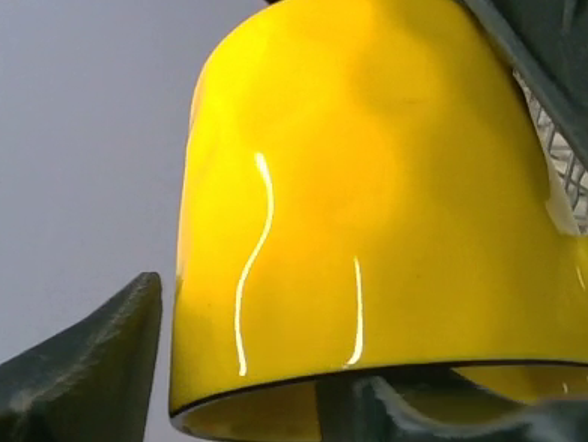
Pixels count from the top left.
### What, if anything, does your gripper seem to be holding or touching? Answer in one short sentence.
My gripper seems to be holding a glossy yellow cup.

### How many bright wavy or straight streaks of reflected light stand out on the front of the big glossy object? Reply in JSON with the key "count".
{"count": 2}

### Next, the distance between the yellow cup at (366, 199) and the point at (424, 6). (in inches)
roughly 1.8 inches

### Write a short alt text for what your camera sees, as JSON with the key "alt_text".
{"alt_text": "Close-up of a shiny yellow cup-like object with dark gripper fingers at the edges, against a plain grey background"}

